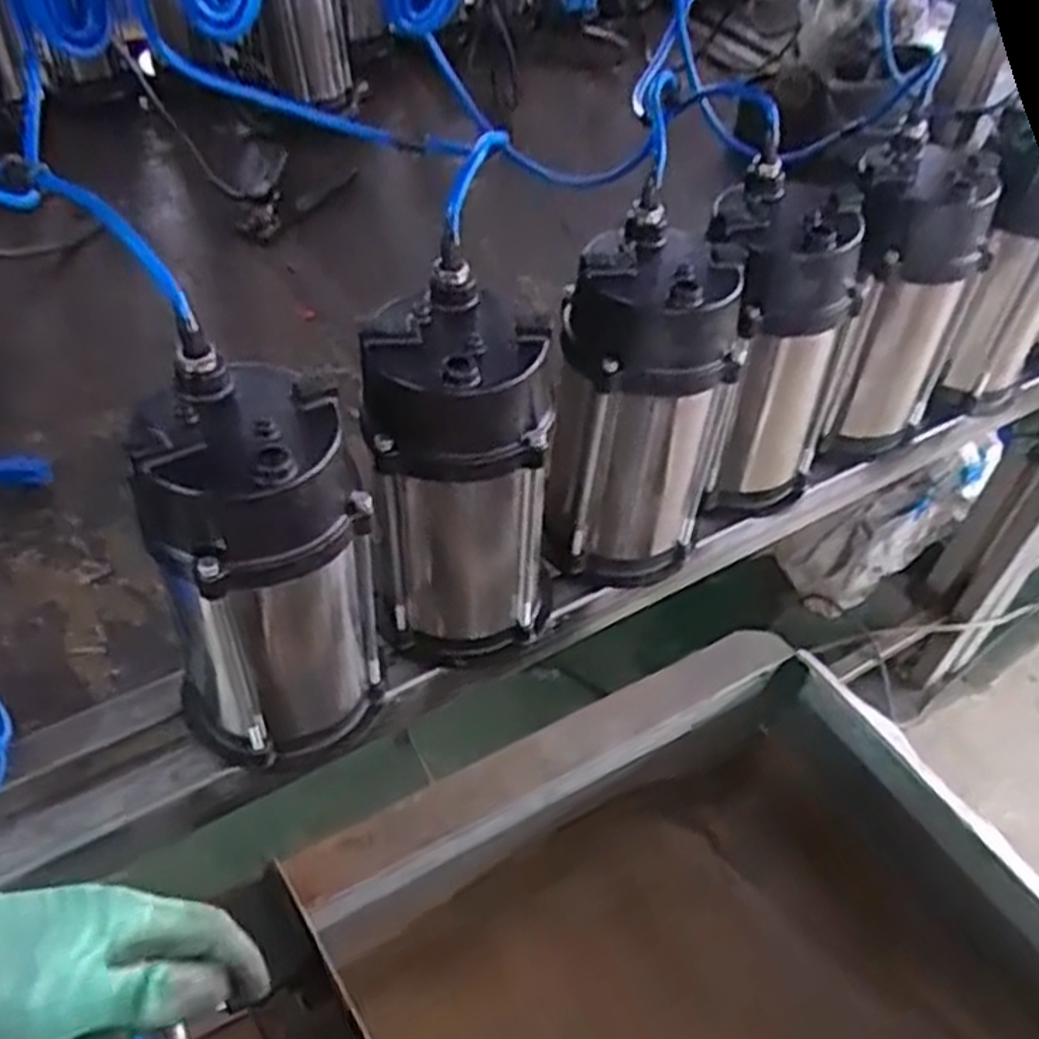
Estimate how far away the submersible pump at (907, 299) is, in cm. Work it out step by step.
Edge pixels: (915, 130), (864, 457)
Actual span: about 29.4 cm
Span in the image = sqrt((915 - 864)^2 + (457 - 130)^2) = 331 px
Focal length: about 980 px
Depth = focal length * actual span / span in the image = 980 * 29.4 / 331 = 87.0 cm
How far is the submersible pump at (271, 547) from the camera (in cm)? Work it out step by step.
Edge pixels: (187, 328), (291, 758)
Actual span: about 28.2 cm
Span in the image = sqrt((291 - 187)^2 + (758 - 328)^2) = 442 px
Depth = focal length * actual span / span in the image = 980 * 28.2 / 442 = 62.5 cm
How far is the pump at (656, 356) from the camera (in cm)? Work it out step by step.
Edge pixels: (654, 178), (618, 585)
Actual span: about 31.3 cm
Span in the image = sqrt((654 - 618)^2 + (585 - 178)^2) = 409 px
Depth = focal length * actual span / span in the image = 980 * 31.3 / 409 = 75.0 cm
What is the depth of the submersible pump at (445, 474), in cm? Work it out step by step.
Edge pixels: (445, 237), (461, 660)
Actual span: about 29.2 cm
Span in the image = sqrt((461 - 445)^2 + (660 - 237)^2) = 423 px
Depth = focal length * actual span / span in the image = 980 * 29.2 / 423 = 67.7 cm
